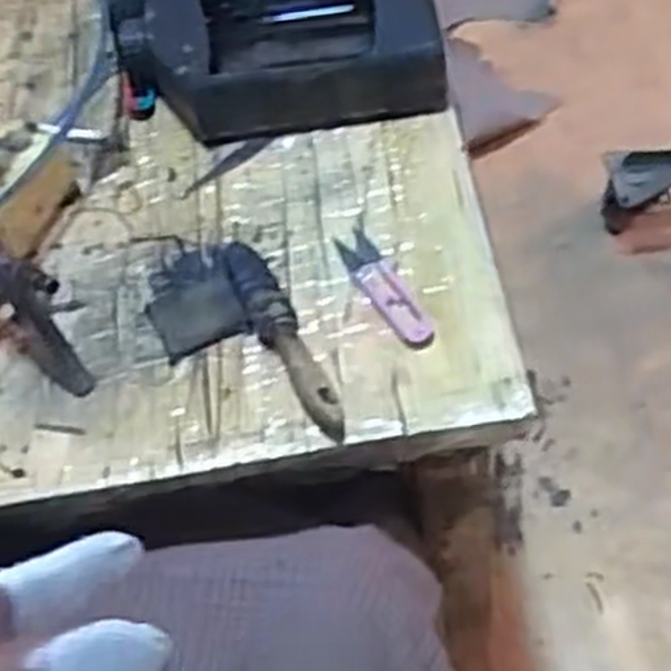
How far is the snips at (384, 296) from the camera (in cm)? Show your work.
Opposite edges: (339, 239), (427, 348)
Physical span parallel to the image plane: about 8.6 cm
Span in the image = sqrt((427 - 339)^2 + (348 - 239)^2) = 140 px
Focal length: about 1010 px
Depth = focal length * physical span / span in the image = 1010 * 8.6 / 140 = 62.0 cm
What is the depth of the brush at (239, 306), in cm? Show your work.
Opposite edges: (229, 240), (332, 442)
Physical span parallel to the image plane: about 13.4 cm
Span in the image = sqrt((332 - 229)^2 + (442 - 240)^2) = 227 px
Depth = focal length * physical span / span in the image = 1010 * 13.4 / 227 = 59.6 cm
